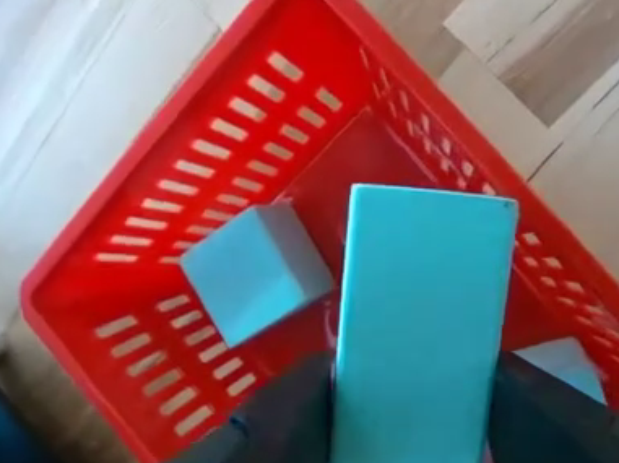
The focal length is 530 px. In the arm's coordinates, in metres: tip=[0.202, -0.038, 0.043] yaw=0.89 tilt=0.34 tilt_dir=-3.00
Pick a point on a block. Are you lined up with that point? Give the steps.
Block: at (255, 270)
Spot straight below the gripper: (411, 376)
Error right in the picture ≈ -0.047 m
Error up in the picture ≈ 0.018 m
Picture right, in the arm's axes = (cos(yaw), sin(yaw)) = (cos(0.89), sin(0.89)) = (0.629, 0.777)
Picture up, in the arm's axes = (-sin(yaw), cos(yaw)) = (-0.777, 0.629)
Move = error right × picture right + error up × picture up = -0.047 × (0.629, 0.777) + 0.018 × (-0.777, 0.629) = (-0.044, -0.025) m
Goal = tip + move = (0.202, -0.038) + (-0.044, -0.025) = (0.158, -0.063) m
Distance to move = √((-0.044)² + (-0.025)²) = 0.051 m
Lined up (within 0.02 m)? 0.051 ≥ 0.02, so no
